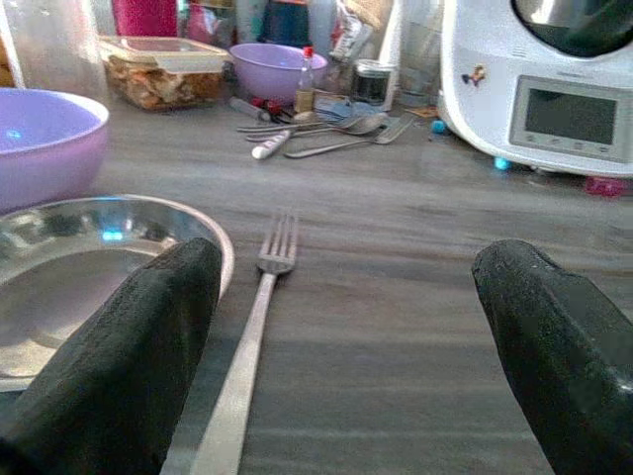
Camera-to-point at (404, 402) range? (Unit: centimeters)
17.2 cm

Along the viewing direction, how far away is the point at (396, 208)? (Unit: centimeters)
33.6 cm

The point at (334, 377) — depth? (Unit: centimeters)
17.8 cm

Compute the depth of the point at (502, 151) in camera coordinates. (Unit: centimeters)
43.5 cm

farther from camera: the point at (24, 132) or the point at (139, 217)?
the point at (24, 132)

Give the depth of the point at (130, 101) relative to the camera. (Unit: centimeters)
49.8 cm

